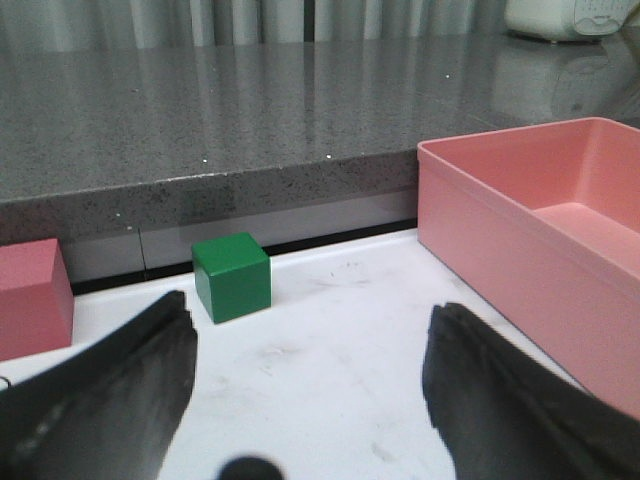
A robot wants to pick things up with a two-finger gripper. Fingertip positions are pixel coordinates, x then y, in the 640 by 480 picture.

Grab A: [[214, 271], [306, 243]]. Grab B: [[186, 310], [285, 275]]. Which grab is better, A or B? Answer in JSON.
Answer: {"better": "B", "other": "finger_hits_object"}

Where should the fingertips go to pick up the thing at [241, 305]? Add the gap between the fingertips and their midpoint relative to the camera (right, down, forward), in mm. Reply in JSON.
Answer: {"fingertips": [[182, 282], [281, 279]], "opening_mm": 80, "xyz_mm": [-73, 52, 405]}

